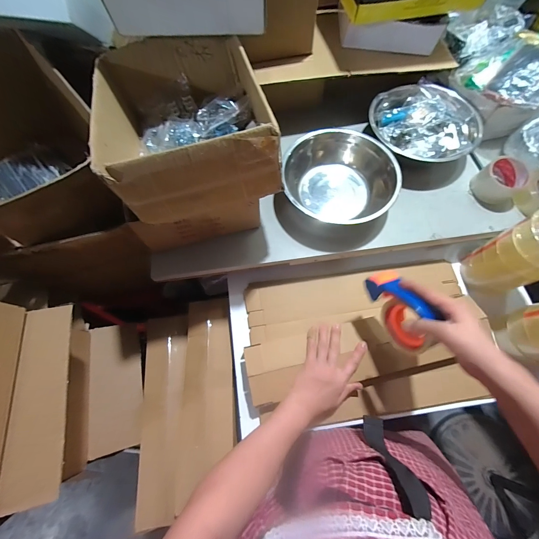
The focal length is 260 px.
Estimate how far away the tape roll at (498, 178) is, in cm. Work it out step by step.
Endpoints: (479, 202), (520, 161)
Real size ≈ 13.0 cm
Apparent size = √((520 - 479)² + (202 - 161)²) = 58 px
Distance from the camera = focal length × real size / apparent size = 260 × 13.0 / 58 = 58.3 cm
